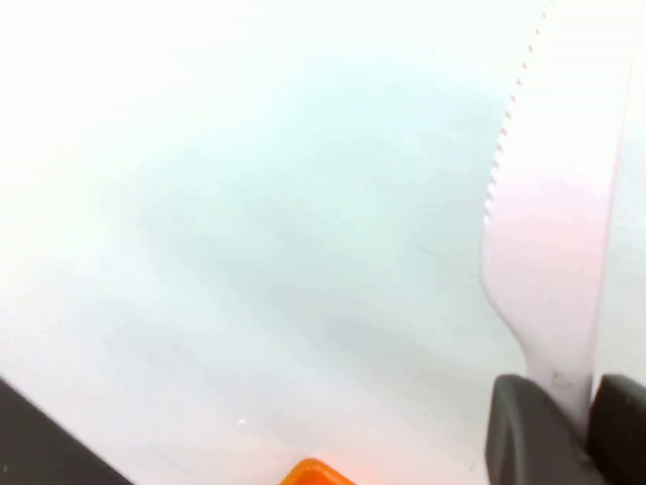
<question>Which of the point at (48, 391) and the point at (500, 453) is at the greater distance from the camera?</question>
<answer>point at (48, 391)</answer>
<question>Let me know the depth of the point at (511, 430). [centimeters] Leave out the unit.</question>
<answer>9.9</answer>
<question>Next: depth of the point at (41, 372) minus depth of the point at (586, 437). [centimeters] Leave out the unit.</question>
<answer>30.4</answer>
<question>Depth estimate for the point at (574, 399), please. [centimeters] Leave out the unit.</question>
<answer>12.2</answer>
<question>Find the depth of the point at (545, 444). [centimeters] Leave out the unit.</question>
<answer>9.0</answer>
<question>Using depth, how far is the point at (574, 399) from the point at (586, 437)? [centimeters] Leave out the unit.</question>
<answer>0.8</answer>
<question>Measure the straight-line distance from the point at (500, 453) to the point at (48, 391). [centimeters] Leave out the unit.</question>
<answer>38.5</answer>
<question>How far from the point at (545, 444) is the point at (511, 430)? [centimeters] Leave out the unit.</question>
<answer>0.9</answer>
